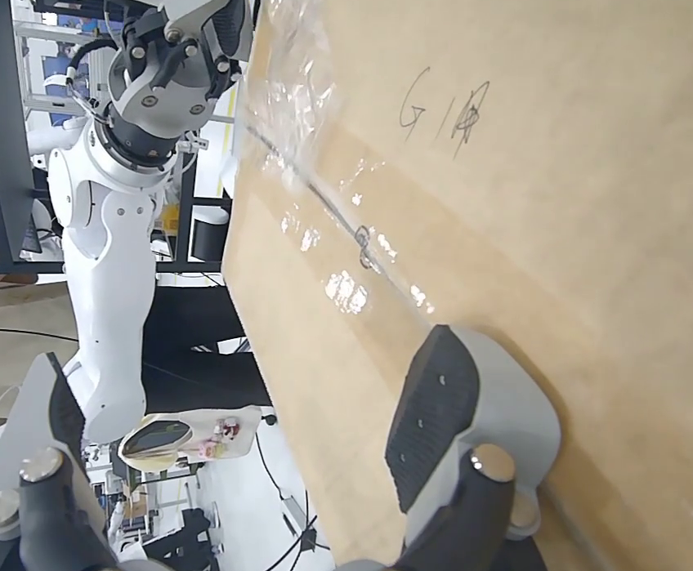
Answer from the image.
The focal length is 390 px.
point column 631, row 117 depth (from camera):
3.4 inches
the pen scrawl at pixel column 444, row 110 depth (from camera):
4.4 inches
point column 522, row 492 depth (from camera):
3.4 inches
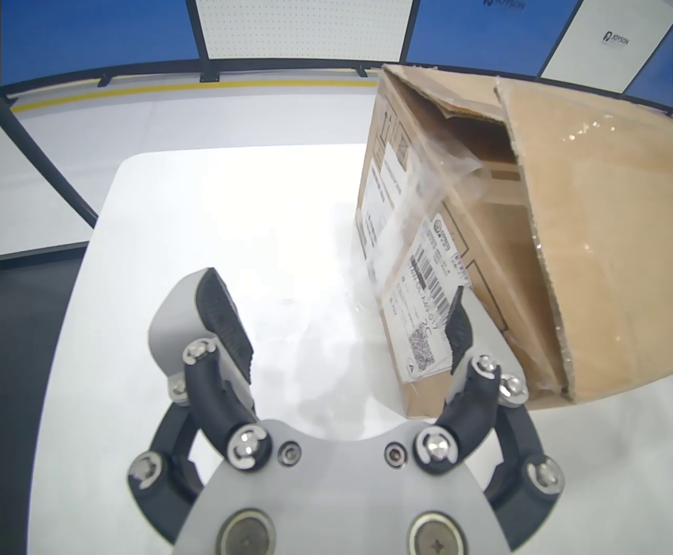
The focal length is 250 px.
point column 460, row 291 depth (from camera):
4.5 inches
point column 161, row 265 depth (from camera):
10.3 inches
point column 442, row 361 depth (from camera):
5.8 inches
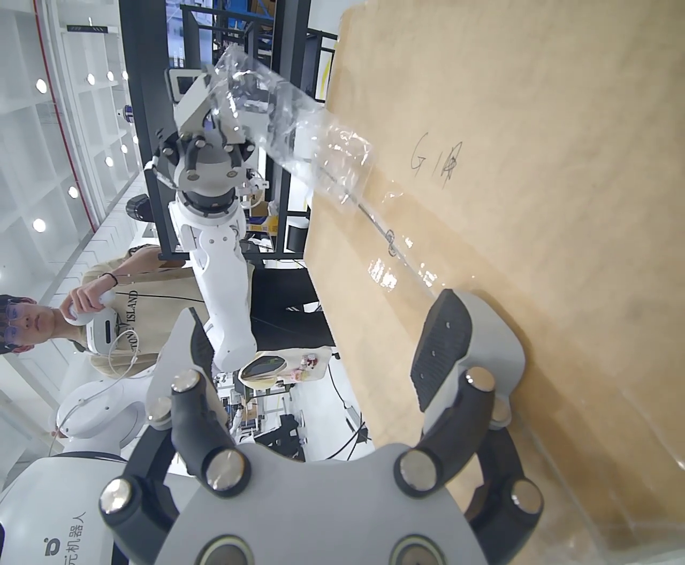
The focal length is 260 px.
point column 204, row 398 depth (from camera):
2.9 inches
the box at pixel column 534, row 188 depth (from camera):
3.0 inches
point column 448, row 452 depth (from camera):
2.4 inches
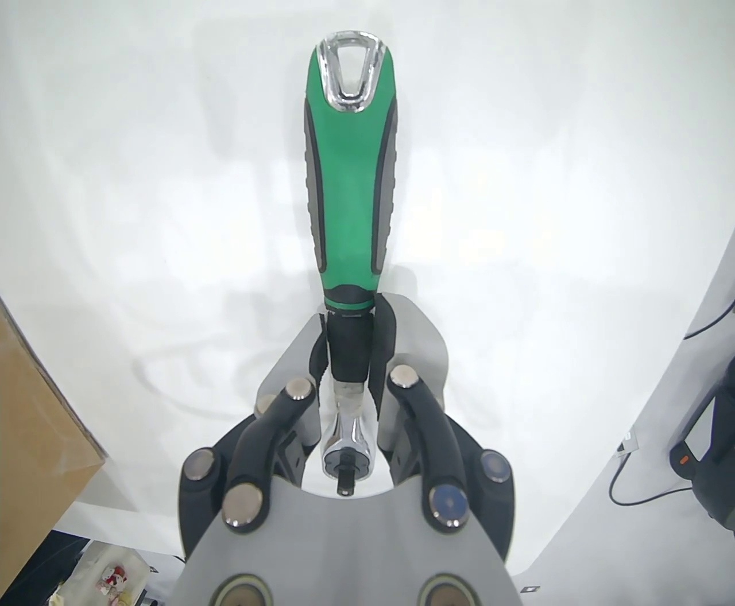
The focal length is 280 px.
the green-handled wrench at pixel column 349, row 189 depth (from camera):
3.2 inches
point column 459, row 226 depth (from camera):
4.4 inches
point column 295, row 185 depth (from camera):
4.2 inches
